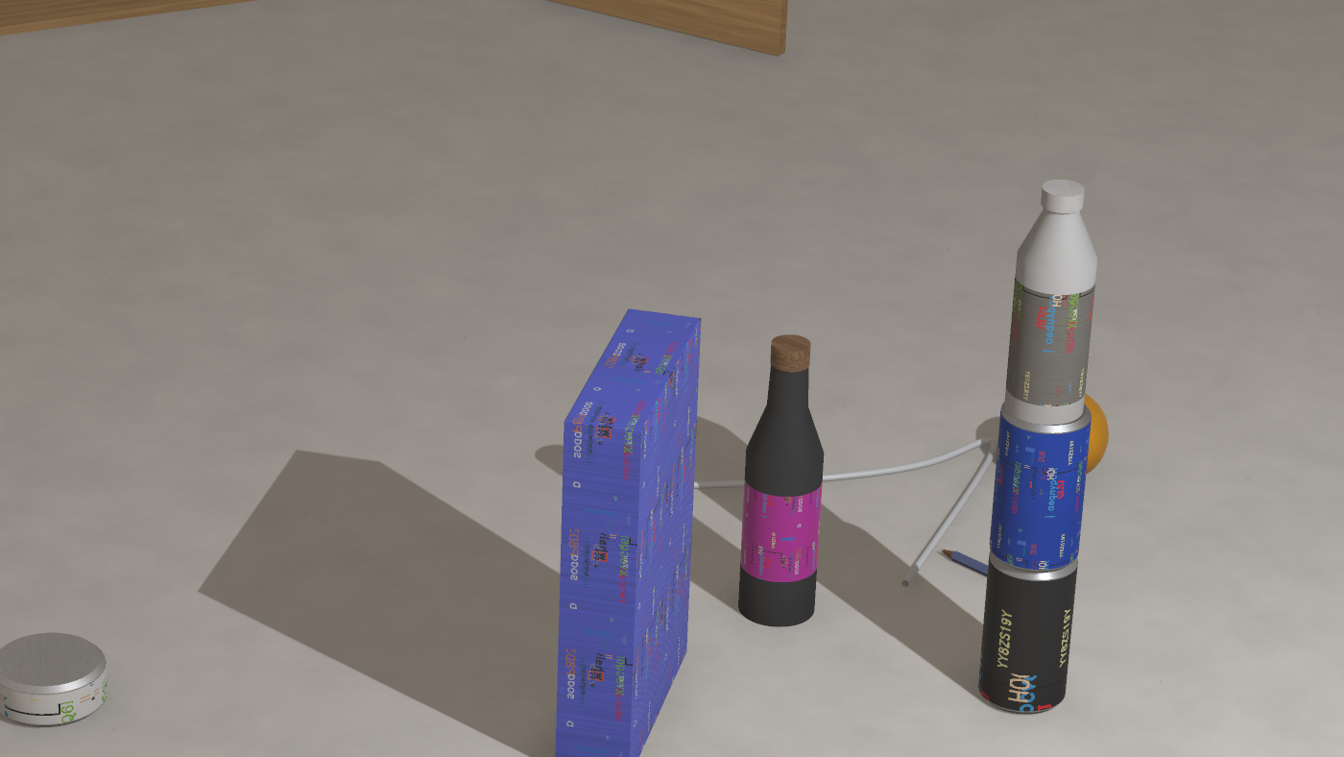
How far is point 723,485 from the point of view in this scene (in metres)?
3.14

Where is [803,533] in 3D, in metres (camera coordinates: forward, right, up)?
(2.912, 0.101, -0.119)

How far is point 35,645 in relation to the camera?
2811 millimetres

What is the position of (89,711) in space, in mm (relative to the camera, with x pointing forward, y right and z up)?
(2784, -428, -245)

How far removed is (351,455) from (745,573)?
409mm

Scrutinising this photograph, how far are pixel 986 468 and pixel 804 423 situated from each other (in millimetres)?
345

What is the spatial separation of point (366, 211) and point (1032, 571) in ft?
3.44

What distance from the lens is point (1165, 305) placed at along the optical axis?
3494mm

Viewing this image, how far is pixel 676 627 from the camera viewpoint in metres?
2.85

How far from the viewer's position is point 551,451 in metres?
3.19

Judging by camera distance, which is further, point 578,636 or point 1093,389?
point 1093,389

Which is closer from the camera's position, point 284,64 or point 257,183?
point 257,183

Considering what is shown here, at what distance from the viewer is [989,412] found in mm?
3286

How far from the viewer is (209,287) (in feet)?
11.34

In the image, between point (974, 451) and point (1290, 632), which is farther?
point (974, 451)

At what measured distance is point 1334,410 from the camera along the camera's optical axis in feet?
10.87

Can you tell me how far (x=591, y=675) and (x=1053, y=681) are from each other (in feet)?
1.20
